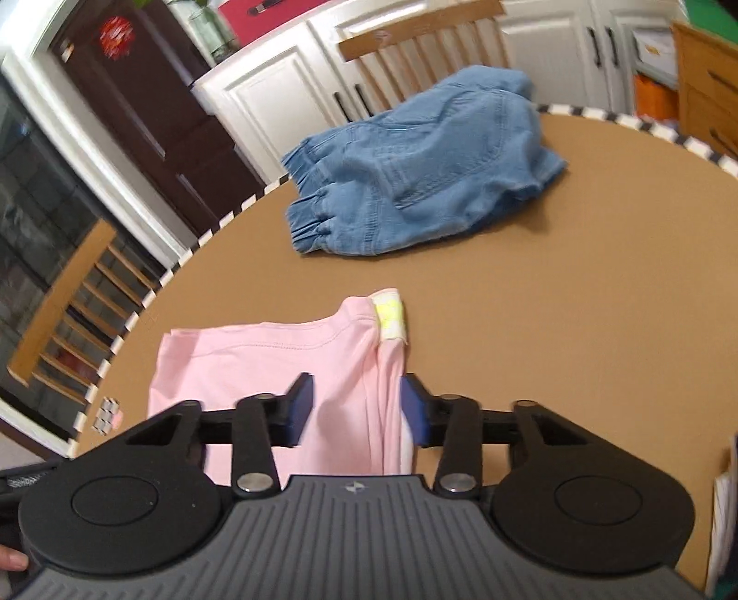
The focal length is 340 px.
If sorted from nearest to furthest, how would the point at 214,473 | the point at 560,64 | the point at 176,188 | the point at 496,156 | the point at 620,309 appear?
the point at 620,309
the point at 214,473
the point at 496,156
the point at 560,64
the point at 176,188

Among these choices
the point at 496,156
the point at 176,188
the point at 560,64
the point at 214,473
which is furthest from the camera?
the point at 176,188

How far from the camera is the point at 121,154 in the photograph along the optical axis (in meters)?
1.604

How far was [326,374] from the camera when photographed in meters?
0.215

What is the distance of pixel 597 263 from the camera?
191 mm

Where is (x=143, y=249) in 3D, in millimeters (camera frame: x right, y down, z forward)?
(-1387, -350, 1912)

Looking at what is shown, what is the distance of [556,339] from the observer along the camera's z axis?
17.7cm

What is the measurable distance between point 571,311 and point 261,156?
1180 mm

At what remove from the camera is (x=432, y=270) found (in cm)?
25.3

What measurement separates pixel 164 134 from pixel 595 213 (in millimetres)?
2005

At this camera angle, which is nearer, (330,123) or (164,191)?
(330,123)

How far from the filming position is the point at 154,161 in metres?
1.656

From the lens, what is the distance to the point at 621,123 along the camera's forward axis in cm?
25.9

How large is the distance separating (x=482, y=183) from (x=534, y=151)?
0.056m

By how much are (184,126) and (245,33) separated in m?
0.891

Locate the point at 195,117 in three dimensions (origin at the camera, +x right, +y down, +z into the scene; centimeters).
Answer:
(-83.4, -95.5, 144.7)

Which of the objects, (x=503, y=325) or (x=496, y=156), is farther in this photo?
(x=496, y=156)

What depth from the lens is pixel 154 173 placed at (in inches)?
67.56

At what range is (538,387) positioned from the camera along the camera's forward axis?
16.6cm

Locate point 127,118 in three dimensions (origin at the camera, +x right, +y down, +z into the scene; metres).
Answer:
(-1.313, -1.057, 1.436)

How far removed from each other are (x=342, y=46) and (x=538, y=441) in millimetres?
988

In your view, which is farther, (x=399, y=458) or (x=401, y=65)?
(x=401, y=65)

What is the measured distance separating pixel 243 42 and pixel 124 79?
1.064 metres
